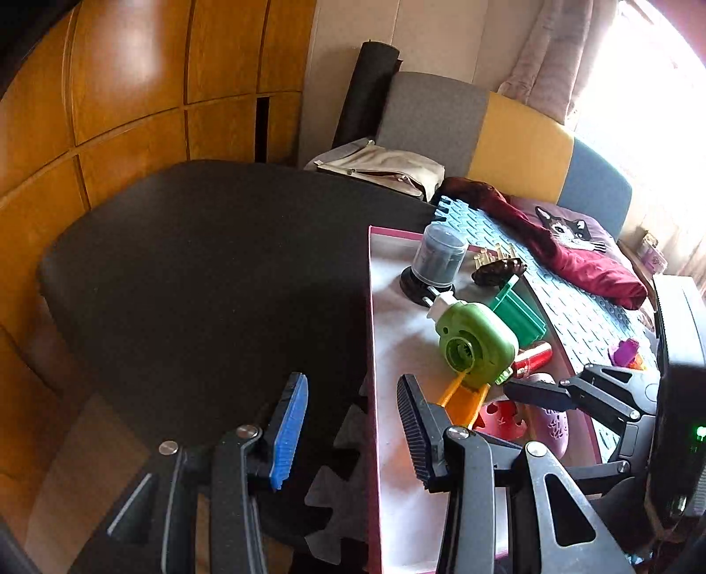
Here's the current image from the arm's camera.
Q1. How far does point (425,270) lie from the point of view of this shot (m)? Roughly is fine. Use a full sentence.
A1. Measured from the camera, point (425,270) is 0.24 m away.

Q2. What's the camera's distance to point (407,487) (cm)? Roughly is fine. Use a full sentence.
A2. From the viewpoint of this photo, point (407,487) is 14 cm away.

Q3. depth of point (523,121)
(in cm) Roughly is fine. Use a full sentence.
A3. In this image, the depth of point (523,121) is roughly 67 cm.

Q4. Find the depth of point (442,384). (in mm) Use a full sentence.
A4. Point (442,384) is at a depth of 194 mm.

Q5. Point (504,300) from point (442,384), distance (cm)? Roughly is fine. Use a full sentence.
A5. The distance from point (504,300) to point (442,384) is 10 cm.

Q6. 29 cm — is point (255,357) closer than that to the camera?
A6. Yes.

